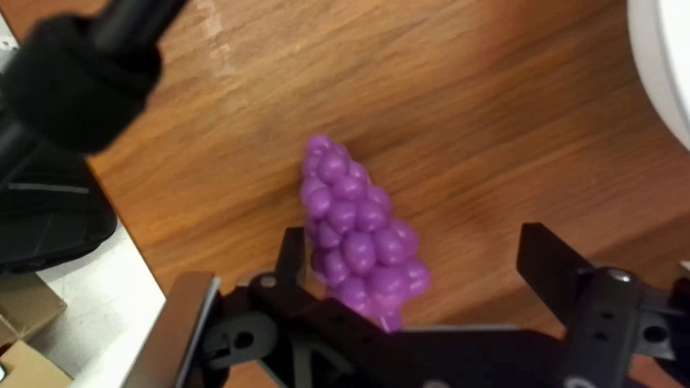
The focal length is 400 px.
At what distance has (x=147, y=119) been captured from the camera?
0.171 metres

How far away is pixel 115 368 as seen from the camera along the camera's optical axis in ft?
2.620

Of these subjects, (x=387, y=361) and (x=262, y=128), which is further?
(x=262, y=128)

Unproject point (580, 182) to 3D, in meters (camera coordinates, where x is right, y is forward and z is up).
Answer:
(0.105, 0.177, 0.006)

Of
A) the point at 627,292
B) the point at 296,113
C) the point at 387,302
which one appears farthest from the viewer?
the point at 296,113

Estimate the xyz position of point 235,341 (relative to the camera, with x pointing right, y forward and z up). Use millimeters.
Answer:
(-31, 112, -42)

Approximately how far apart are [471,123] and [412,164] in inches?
1.20

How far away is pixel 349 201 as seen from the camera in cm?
15.2

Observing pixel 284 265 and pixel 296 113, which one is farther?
pixel 296 113

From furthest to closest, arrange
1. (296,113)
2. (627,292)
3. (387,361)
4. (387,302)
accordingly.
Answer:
(296,113), (387,302), (627,292), (387,361)

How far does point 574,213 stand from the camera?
0.179 metres

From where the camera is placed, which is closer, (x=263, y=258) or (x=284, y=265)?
(x=284, y=265)

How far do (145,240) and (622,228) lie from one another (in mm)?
217

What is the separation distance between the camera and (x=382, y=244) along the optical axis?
145mm

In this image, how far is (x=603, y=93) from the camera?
0.170 meters

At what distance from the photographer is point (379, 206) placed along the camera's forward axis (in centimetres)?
15.2

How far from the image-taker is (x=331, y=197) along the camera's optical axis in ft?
0.507

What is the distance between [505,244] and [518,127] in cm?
5.3

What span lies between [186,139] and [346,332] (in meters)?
0.123

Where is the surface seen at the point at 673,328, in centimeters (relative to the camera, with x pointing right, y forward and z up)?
(9.2, 11.1, -3.7)

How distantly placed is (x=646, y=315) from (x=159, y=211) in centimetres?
18.3

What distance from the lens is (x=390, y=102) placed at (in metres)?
0.169

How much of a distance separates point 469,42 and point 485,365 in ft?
0.426
